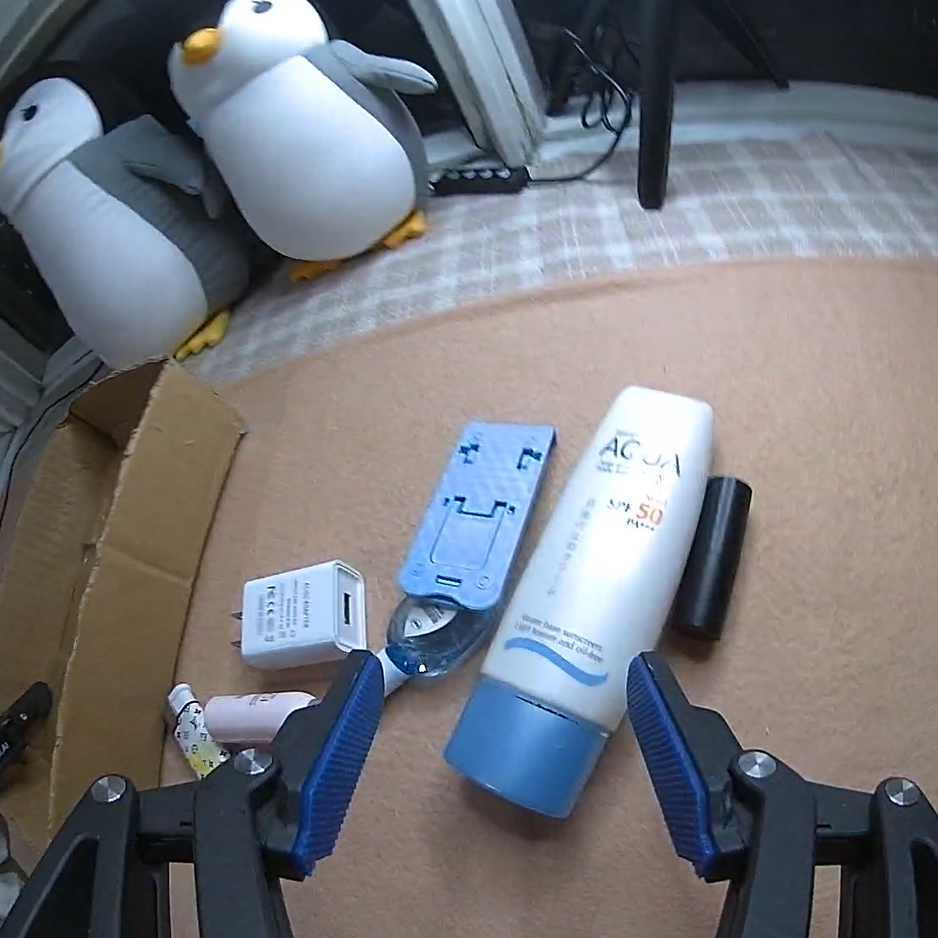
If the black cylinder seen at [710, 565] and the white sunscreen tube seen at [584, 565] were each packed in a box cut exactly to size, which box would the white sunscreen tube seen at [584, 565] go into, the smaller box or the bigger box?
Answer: the bigger box
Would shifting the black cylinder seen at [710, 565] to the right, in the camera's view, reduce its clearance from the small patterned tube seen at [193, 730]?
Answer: no
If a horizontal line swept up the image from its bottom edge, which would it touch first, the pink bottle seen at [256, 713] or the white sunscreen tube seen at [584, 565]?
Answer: the pink bottle
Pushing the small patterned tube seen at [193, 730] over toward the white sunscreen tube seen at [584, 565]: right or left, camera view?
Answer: right
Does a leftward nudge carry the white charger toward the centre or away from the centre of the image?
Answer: away from the centre
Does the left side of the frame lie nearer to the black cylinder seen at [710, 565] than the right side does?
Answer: no
